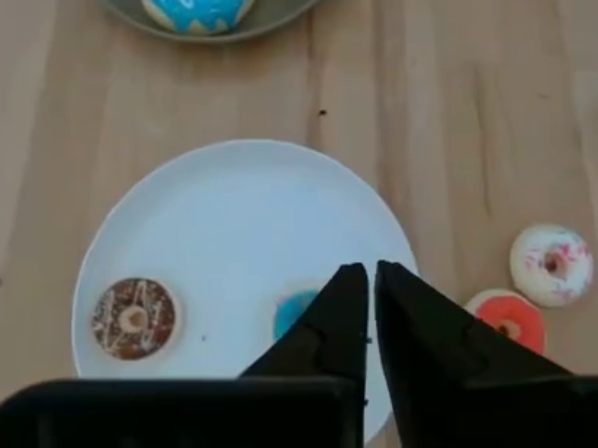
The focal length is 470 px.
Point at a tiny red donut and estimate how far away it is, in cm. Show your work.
Position in the image: (510, 318)
Edges: (478, 293), (545, 335)
Span in the image = √((545 − 478)² + (335 − 293)²) = 79 px
True span ≈ 4.4 cm
Depth = focal length × true span ÷ span in the image = 470 × 4.4 ÷ 79 = 26.2 cm
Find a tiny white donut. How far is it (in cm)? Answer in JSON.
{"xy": [552, 263], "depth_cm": 29.2}
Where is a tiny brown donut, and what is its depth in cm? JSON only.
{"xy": [134, 318], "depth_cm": 26.8}
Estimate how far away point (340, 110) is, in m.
0.334
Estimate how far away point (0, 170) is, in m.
0.315
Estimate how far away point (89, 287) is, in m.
0.277
